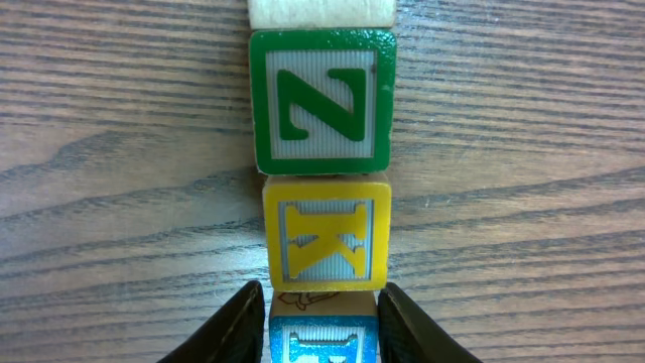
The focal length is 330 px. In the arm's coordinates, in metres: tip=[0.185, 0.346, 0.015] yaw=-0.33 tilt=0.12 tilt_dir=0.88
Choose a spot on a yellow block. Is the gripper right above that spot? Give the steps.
Yellow block: at (326, 211)
Going straight down, the gripper lands at: (318, 300)
Error right in the image ~ 0.002 m
Error up in the image ~ 0.031 m
Image right, in the arm's axes = (cos(yaw), sin(yaw)) = (cos(-0.33), sin(-0.33)) = (0.946, -0.324)
Image up, in the arm's axes = (-sin(yaw), cos(yaw)) = (0.324, 0.946)
Move = error right * image right + error up * image up = 0.002 * (0.946, -0.324) + 0.031 * (0.324, 0.946) = (0.012, 0.029) m
Goal = tip + move = (0.185, 0.346) + (0.012, 0.029) = (0.197, 0.375) m
Length of the move = sqrt(0.012**2 + 0.029**2) = 0.031 m
Lined up (within 0.02 m)? 0.031 >= 0.02, so no
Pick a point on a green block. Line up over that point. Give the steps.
Green block: at (320, 70)
Going straight down, the gripper lands at: (318, 300)
Error right in the image ~ 0.000 m
Error up in the image ~ 0.064 m
Image right, in the arm's axes = (cos(yaw), sin(yaw)) = (cos(-0.33), sin(-0.33)) = (0.946, -0.324)
Image up, in the arm's axes = (-sin(yaw), cos(yaw)) = (0.324, 0.946)
Move = error right * image right + error up * image up = 0.000 * (0.946, -0.324) + 0.064 * (0.324, 0.946) = (0.021, 0.061) m
Goal = tip + move = (0.185, 0.346) + (0.021, 0.061) = (0.206, 0.407) m
Length of the move = sqrt(0.021**2 + 0.061**2) = 0.065 m
Lined up already (within 0.02 m)? 0.065 >= 0.02, so no
